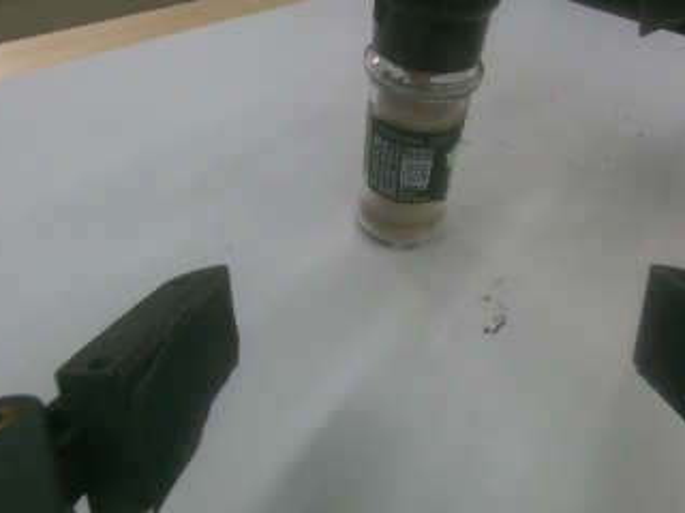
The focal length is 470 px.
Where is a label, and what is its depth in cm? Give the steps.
Pixel: (412, 157)
Endpoints: (368, 157), (453, 164)
Apparent size = sqrt((453 - 368)^2 + (164 - 157)^2) = 85 px
Physical size: about 3.3 cm
Depth = focal length * physical size / apparent size = 470 * 3.3 / 85 = 18.2 cm
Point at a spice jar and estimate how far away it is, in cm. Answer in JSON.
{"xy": [422, 52], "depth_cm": 14.3}
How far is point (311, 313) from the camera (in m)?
0.178
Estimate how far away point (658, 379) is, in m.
0.084
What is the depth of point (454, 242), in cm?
21.4
